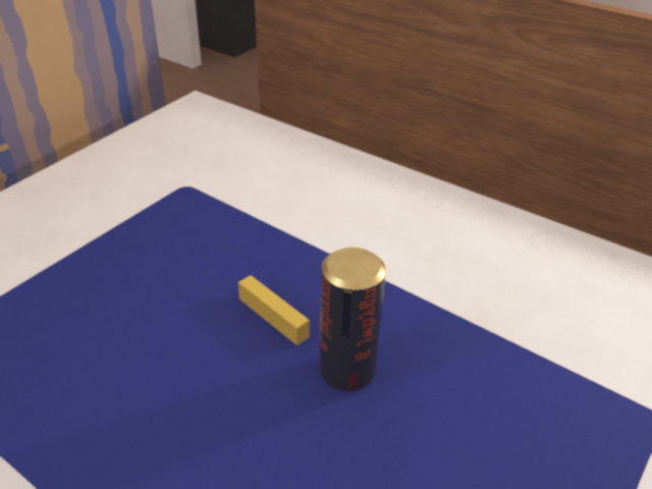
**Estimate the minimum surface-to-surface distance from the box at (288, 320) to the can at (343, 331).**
3.0 centimetres

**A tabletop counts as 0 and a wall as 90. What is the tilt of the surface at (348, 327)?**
90°

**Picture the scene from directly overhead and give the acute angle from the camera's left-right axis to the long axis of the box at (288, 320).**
46°

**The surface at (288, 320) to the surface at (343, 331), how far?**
10.1 centimetres

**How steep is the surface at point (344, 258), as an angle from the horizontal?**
0°

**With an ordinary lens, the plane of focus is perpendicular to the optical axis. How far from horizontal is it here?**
51°

